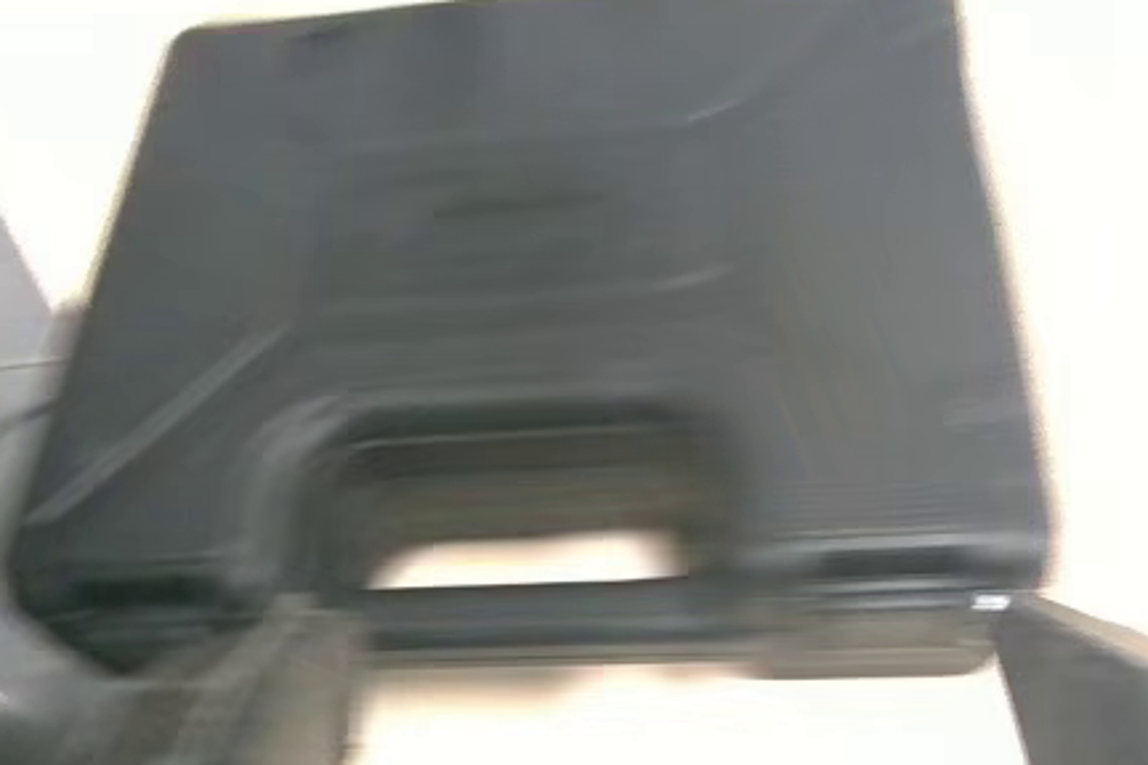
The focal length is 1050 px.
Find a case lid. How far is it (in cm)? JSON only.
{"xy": [617, 256], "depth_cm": 22.0}
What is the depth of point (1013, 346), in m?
0.200
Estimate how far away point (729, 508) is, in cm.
19.6
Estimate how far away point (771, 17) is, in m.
0.246
